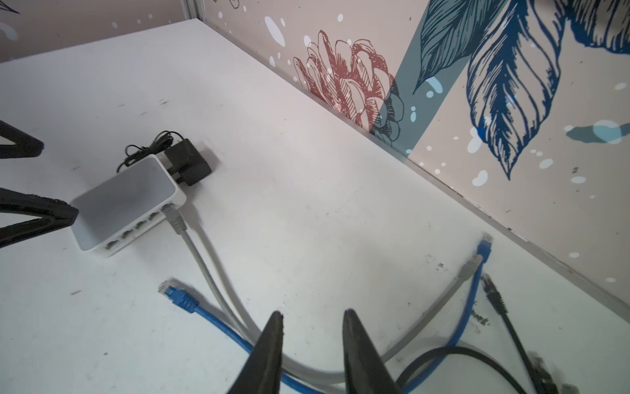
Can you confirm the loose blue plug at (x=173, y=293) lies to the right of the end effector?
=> nope
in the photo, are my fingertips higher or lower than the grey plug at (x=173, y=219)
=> The fingertips are lower in the photo.
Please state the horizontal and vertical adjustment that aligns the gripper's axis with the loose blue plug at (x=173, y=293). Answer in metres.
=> It's 0.139 m to the left and 0.095 m down.
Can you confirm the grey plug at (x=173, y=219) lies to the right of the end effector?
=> nope
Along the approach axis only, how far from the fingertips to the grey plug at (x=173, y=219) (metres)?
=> Looks like 0.147 m.
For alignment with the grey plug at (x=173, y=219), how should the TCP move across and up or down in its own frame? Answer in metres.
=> To center the grey plug at (x=173, y=219) on the tool axis, the gripper moves 0.153 m to the left and 0.046 m down.
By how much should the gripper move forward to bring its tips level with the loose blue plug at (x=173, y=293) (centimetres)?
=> 9.6 cm in the pointing direction.
